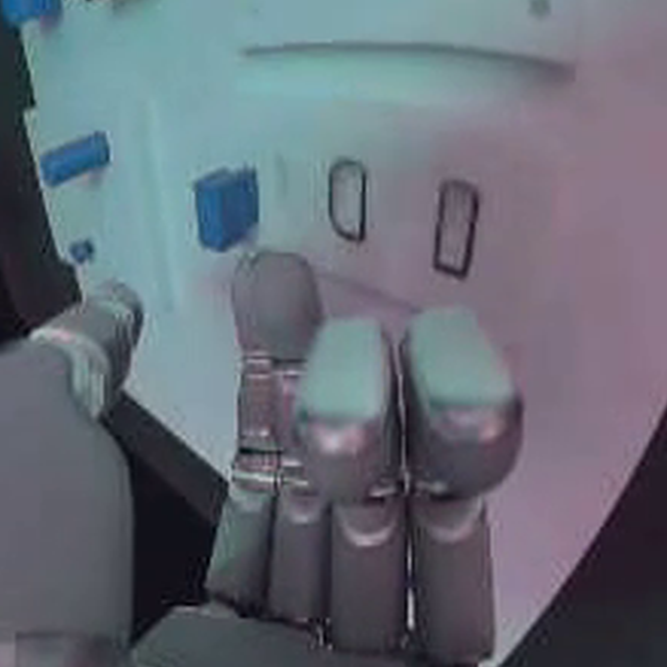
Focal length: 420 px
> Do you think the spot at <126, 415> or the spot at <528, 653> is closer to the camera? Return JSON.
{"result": "spot at <528, 653>"}
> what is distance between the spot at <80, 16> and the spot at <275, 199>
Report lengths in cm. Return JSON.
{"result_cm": 15.3}
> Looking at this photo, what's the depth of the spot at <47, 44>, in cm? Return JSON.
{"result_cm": 20.2}
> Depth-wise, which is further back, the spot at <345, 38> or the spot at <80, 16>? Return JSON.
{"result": "spot at <80, 16>"}
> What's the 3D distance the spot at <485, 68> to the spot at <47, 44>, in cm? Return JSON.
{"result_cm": 25.9}
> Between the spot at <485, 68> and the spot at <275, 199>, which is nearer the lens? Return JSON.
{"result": "spot at <485, 68>"}
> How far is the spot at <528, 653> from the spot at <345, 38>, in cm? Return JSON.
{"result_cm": 22.8}
